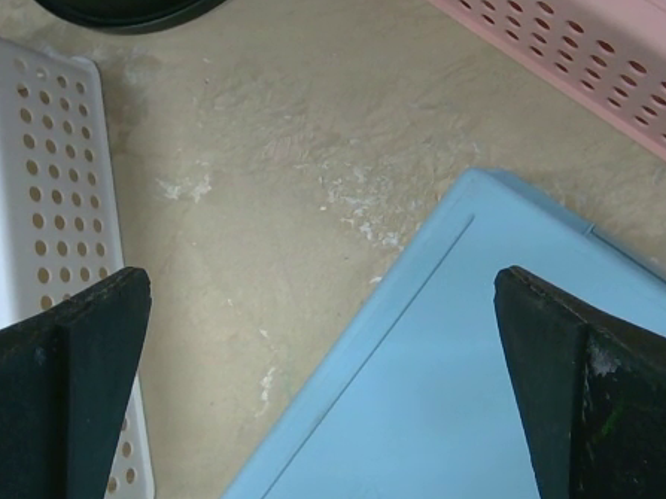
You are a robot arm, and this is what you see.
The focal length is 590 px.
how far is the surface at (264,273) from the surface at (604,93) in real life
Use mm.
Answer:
200
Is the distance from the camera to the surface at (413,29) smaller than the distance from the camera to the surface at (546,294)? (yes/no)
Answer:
No
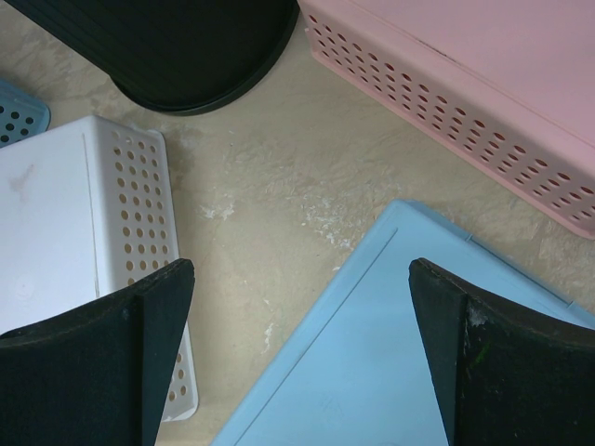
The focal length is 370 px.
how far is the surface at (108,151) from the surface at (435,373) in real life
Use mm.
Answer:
310
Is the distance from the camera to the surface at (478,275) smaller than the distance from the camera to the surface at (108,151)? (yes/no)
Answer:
Yes
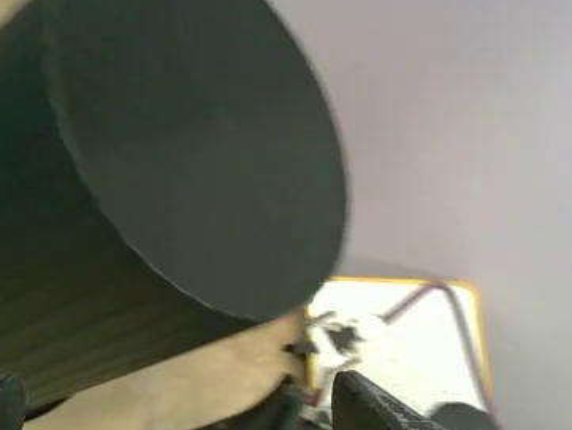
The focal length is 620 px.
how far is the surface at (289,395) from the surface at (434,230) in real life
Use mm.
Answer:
422
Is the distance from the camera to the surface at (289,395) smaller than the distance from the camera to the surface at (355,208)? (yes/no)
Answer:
Yes
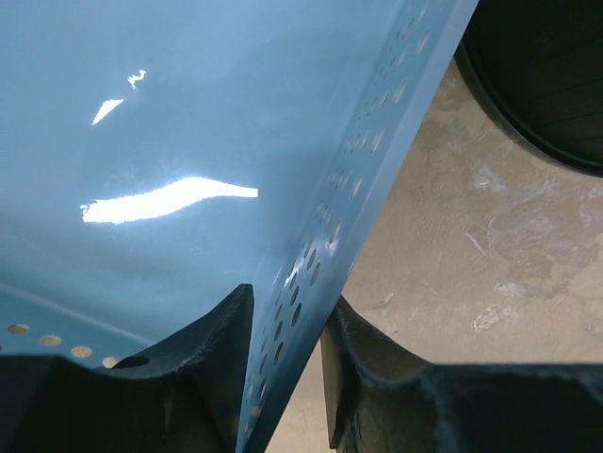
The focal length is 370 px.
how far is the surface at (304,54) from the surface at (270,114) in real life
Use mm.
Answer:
32
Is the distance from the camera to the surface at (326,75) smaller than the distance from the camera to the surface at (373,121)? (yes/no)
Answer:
No
